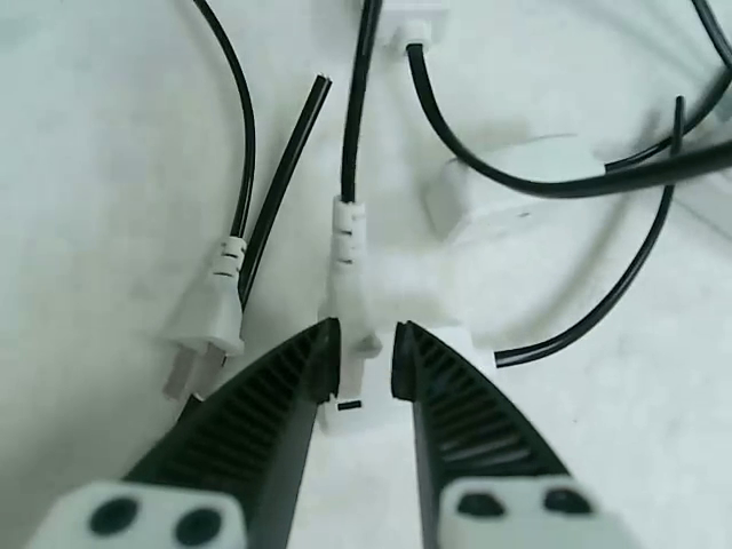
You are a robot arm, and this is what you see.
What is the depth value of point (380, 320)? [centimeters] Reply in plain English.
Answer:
Point (380, 320) has a depth from the camera of 17.0cm.
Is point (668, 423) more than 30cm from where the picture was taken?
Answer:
No
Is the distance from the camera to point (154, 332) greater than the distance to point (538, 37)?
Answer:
No
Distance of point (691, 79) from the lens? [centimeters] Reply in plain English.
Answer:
The depth of point (691, 79) is 20.4cm.
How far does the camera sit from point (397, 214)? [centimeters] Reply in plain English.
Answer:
Seen from the camera, point (397, 214) lies at a depth of 17.9cm.
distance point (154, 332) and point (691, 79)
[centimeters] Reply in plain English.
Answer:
The direct distance between point (154, 332) and point (691, 79) works out to 22.0cm.
